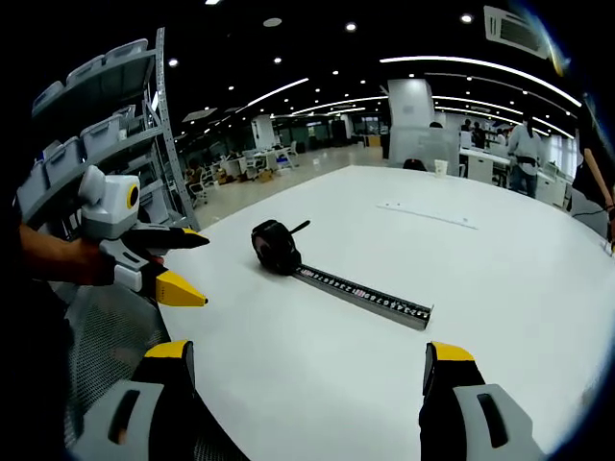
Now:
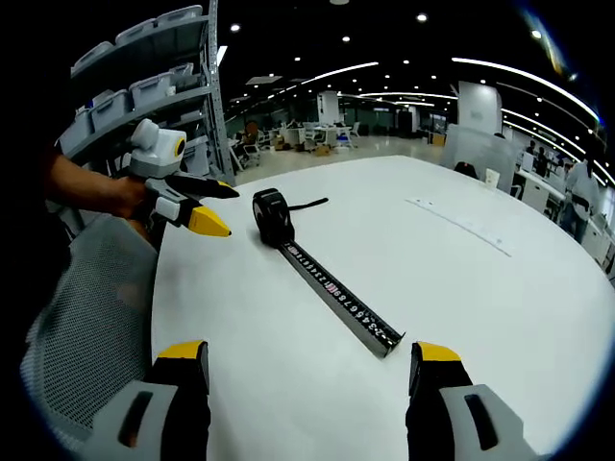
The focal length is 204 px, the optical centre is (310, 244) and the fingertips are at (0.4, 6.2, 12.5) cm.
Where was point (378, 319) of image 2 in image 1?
[408, 303]
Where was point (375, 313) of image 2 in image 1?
[403, 300]
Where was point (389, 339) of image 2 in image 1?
[424, 314]
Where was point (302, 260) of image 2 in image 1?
[321, 279]
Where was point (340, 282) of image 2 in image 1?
[364, 286]
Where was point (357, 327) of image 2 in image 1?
[395, 315]
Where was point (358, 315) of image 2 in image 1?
[392, 306]
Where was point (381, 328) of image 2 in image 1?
[413, 309]
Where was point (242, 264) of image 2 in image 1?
[262, 300]
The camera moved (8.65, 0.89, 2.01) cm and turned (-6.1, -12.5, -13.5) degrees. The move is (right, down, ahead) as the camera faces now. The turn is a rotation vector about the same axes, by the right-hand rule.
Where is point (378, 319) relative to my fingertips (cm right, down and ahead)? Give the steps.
In image 1: (408, 303)
Lens distortion: too large to triangulate
Depth ≈ 19.2 cm
Right of the camera ≈ 7.0 cm
Down from the camera ≈ 7.7 cm
Offset = (right, down, depth) − fingertips = (7.0, 7.7, 19.2) − (0.4, 6.2, 12.5) = (6.6, 1.5, 6.7) cm
Would the fingertips close on that exact spot? no
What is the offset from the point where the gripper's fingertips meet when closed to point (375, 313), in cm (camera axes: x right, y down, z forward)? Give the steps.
In image 1: (403, 300)
Lens distortion: too large to triangulate
Depth ≈ 19.9 cm
Right of the camera ≈ 6.8 cm
Down from the camera ≈ 7.3 cm
Offset = (right, down, depth) − fingertips = (6.8, 7.3, 19.9) − (0.4, 6.2, 12.5) = (6.4, 1.1, 7.4) cm
Would the fingertips close on that exact spot? no
